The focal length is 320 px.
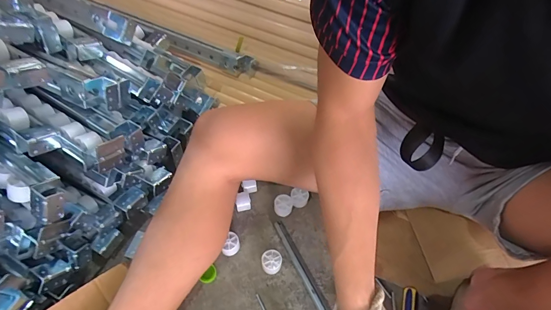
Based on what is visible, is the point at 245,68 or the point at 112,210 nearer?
the point at 112,210

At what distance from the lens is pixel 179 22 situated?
85.2cm

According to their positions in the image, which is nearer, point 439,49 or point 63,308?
point 439,49

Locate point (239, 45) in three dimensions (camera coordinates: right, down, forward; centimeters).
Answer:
(-8.8, -26.9, 78.8)

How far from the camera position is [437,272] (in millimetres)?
541

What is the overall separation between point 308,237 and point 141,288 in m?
0.28

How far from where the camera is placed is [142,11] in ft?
2.99

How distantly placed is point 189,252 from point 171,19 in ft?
2.14

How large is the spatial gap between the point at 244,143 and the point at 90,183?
28.0 cm

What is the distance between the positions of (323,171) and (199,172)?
0.675ft

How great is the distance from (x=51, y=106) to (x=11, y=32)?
116mm

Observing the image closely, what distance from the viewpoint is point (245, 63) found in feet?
2.56

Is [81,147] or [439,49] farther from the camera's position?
[81,147]

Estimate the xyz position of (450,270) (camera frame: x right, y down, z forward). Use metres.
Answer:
(0.293, 0.194, 0.541)

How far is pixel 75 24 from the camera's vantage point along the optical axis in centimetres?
59.9

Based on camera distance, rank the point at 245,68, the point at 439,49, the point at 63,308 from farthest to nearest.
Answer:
the point at 245,68 > the point at 63,308 > the point at 439,49

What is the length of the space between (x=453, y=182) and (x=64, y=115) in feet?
1.95

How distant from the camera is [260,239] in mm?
584

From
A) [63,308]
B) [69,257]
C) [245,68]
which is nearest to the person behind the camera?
[63,308]

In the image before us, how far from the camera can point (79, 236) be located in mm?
525

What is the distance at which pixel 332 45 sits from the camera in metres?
0.32

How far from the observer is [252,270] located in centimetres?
55.4

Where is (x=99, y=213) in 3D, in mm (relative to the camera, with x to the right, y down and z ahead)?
(-280, 92, 513)
